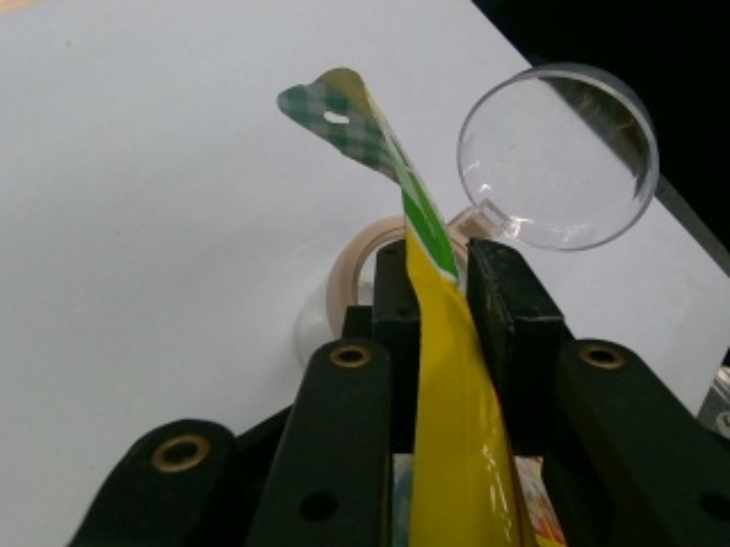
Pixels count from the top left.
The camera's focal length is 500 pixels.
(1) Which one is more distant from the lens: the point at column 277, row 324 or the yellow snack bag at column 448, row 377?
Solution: That would be the point at column 277, row 324.
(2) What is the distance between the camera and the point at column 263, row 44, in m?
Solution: Around 0.351 metres.
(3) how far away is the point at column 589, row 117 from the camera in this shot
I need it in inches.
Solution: Depth: 7.1 inches.
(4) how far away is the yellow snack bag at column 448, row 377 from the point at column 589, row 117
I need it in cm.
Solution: Approximately 14.3 centimetres.
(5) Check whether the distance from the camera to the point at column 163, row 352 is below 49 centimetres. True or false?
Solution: True.
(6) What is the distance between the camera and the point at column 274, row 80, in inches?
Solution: Roughly 13.5 inches from the viewpoint.
